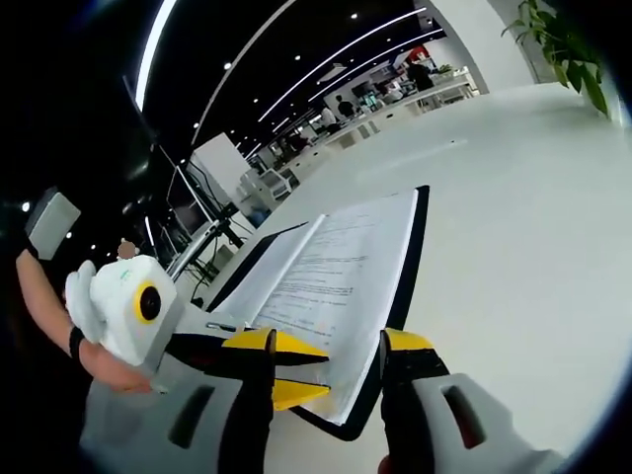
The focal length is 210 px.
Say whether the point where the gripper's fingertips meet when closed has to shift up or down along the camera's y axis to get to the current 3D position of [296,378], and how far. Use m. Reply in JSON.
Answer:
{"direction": "down", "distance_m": 0.054}

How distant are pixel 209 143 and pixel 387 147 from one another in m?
4.83

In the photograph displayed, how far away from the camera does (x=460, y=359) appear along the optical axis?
9.5cm

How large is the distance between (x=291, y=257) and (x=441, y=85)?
2.89 m

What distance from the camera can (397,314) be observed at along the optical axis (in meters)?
0.16

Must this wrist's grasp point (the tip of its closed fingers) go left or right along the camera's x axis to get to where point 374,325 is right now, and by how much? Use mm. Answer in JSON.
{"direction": "right", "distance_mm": 36}

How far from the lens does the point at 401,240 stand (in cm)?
21.7

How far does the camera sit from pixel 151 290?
0.09 metres

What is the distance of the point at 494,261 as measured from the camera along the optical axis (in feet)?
0.42

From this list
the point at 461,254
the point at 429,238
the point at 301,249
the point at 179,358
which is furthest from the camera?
the point at 301,249

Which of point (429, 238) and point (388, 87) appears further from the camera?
point (388, 87)

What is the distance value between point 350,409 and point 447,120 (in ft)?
2.32

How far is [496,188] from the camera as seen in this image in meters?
0.18

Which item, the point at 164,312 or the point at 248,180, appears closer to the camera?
the point at 164,312

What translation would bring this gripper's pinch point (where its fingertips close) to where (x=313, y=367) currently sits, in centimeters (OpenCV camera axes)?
(-1.3, 4.3, 2.5)

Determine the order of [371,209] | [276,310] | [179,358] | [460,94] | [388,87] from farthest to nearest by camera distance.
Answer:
[388,87] → [460,94] → [371,209] → [276,310] → [179,358]

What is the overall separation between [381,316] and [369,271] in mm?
61

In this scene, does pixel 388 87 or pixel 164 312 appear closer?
pixel 164 312

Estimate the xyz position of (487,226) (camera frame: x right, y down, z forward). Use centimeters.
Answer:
(15.6, -1.4, 15.5)

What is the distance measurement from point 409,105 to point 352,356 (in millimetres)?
2448

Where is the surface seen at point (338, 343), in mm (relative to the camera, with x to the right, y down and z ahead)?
(12, 84, 159)

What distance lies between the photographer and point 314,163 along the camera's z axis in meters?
2.74

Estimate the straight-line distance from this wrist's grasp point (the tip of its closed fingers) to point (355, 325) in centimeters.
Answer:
4.6

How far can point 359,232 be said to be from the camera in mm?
278

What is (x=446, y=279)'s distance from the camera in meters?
0.15

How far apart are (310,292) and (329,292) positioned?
2.8cm

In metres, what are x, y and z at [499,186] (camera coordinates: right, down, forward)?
(0.208, -0.066, 0.177)
